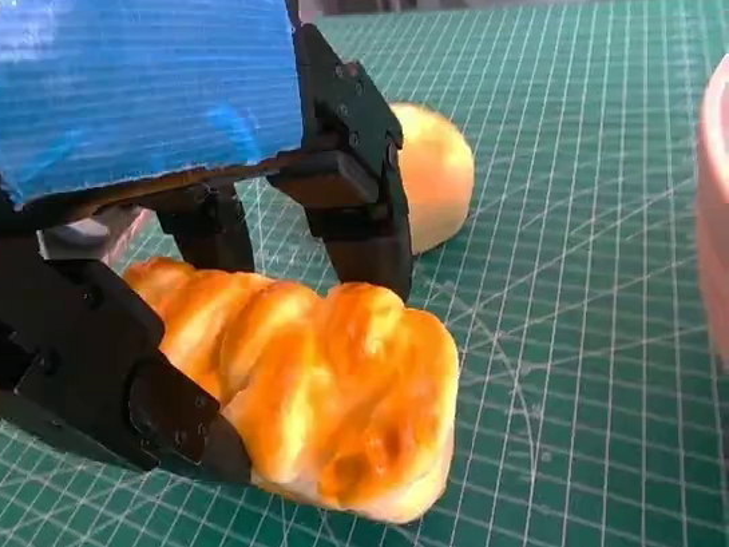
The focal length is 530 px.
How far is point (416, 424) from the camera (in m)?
0.11
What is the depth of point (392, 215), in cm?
13.1
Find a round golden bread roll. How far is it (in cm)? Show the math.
Pixel: (436, 155)
Edges: (428, 110), (448, 238)
Span in the image = √((448 − 428)² + (238 − 110)²) = 130 px
True span ≈ 5.7 cm
Depth = focal length × true span / span in the image = 530 × 5.7 / 130 = 23.2 cm
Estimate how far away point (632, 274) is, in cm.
20.2
